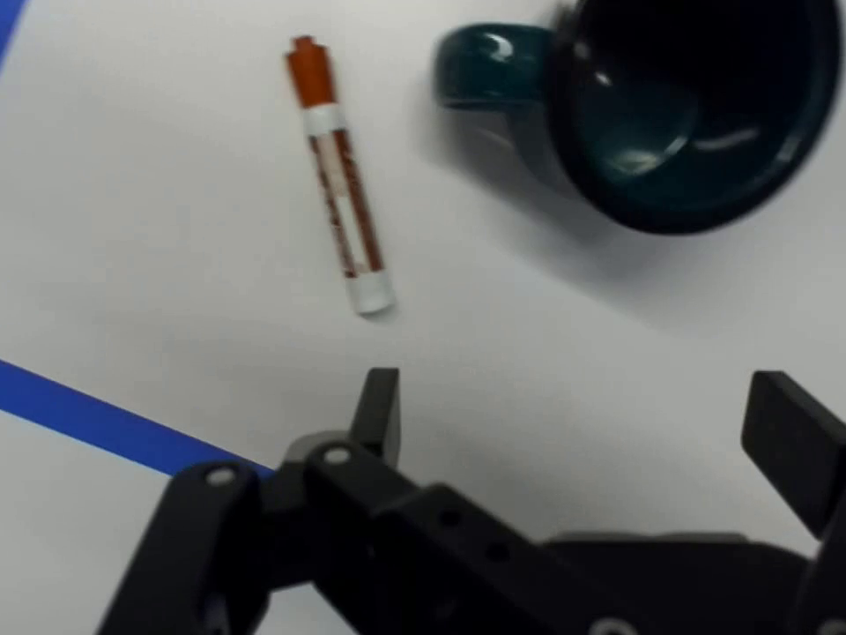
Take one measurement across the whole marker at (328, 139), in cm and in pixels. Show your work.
Real size ≈ 12.1 cm
Opposite edges: (301, 37), (376, 314)
Size in the image = √((376 - 301)² + (314 - 37)²) = 287 px
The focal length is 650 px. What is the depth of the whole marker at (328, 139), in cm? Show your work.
Depth = focal length · real size / size in the image = 650 · 12.1 / 287 = 27.4 cm
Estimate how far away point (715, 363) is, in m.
0.332
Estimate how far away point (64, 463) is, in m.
0.312
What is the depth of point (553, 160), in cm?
21.6
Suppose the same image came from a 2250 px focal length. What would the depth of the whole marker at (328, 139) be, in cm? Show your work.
Depth = focal length · real size / size in the image = 2250 · 12.1 / 287 = 94.9 cm
